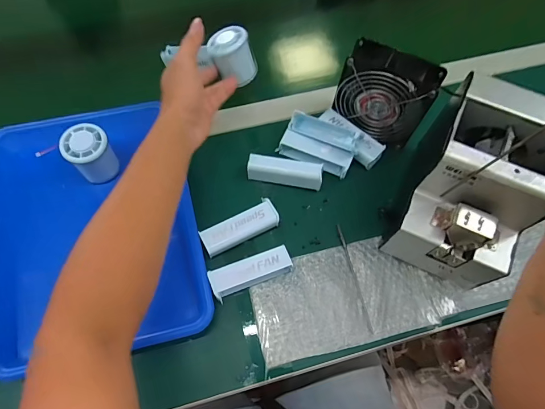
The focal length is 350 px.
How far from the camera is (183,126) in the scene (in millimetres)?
384

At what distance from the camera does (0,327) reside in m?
0.38

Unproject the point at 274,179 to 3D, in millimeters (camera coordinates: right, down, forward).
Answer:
(3, -32, 491)

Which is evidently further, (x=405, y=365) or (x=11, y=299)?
(x=405, y=365)

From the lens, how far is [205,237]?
436 millimetres

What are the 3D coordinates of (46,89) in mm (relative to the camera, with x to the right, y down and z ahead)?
(-721, -361, 1157)

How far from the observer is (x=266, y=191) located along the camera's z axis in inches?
19.50

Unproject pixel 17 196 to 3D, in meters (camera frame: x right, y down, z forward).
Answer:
(-0.340, -0.009, 0.467)

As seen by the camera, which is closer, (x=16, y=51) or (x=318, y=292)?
(x=318, y=292)

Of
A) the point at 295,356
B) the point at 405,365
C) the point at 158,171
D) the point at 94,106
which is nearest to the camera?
the point at 158,171

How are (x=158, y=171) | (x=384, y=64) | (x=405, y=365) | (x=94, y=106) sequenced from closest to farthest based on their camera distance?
(x=158, y=171) → (x=384, y=64) → (x=405, y=365) → (x=94, y=106)

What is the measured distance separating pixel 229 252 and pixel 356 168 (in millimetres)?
217

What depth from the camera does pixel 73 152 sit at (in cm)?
44.2

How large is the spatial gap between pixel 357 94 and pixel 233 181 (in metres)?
0.20

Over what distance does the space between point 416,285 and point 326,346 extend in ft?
0.47

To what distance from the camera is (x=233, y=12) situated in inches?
52.76

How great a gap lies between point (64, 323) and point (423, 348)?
1084 millimetres

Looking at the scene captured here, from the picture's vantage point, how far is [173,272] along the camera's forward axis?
0.42 m

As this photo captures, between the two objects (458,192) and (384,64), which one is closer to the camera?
(458,192)

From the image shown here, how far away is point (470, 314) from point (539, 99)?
9.45 inches

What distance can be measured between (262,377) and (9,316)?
0.30m

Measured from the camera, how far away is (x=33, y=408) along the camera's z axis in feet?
0.71

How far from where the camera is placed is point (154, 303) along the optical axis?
39.0 centimetres
